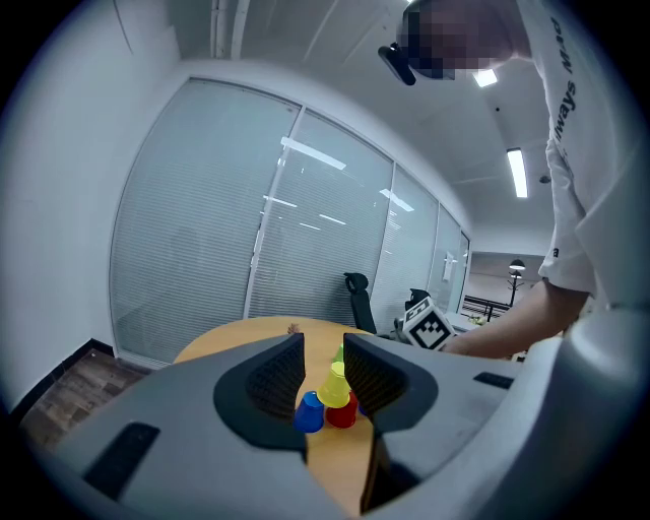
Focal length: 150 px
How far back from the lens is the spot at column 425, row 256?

About 1.79 m.

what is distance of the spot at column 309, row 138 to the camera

About 1.01 m.

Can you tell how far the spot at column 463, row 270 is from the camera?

About 2.65 m.

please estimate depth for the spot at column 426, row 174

About 1.73 m.

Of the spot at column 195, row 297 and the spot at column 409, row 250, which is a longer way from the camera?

The spot at column 409, row 250.

